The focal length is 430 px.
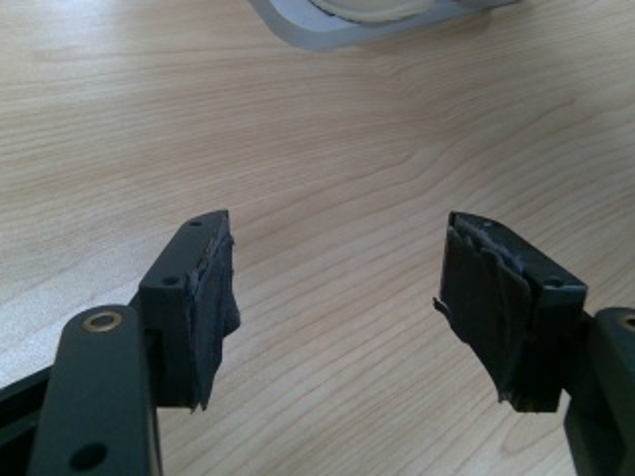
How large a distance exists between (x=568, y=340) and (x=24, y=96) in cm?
19.2

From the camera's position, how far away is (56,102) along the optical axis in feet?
0.538

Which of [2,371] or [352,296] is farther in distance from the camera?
[352,296]

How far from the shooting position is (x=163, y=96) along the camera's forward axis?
7.21 inches

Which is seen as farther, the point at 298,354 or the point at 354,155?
the point at 354,155

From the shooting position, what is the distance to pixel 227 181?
176 mm

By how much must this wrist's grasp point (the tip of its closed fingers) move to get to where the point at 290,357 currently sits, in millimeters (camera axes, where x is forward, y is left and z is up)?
(43, 14, -41)

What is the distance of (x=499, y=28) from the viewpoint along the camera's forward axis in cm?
30.6

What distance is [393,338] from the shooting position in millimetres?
173

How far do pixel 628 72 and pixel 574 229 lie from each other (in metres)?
0.191

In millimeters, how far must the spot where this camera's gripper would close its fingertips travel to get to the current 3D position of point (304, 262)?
62

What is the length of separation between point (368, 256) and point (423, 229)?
35 millimetres

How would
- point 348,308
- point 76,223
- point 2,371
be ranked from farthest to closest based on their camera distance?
point 348,308, point 76,223, point 2,371

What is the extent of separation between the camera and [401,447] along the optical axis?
0.510ft

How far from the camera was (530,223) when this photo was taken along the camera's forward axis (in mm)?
231

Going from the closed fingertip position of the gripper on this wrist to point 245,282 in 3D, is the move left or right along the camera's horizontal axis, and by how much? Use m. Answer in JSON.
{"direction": "left", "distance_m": 0.031}

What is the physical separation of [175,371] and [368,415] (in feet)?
0.345

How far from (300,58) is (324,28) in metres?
0.019

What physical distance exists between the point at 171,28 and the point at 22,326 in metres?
0.148

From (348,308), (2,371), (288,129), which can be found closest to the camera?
(2,371)

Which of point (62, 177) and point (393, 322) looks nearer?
point (62, 177)

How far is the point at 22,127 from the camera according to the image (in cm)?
15.5

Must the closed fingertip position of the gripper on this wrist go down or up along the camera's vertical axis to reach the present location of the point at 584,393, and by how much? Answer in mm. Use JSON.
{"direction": "down", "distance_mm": 23}

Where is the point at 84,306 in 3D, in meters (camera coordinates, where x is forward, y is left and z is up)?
(0.137, 0.077, -0.022)

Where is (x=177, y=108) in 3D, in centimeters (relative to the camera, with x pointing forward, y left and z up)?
(18.3, 6.1, 5.6)

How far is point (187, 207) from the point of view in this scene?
0.165m

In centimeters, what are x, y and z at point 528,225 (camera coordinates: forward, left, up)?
(23.0, -11.0, 0.7)
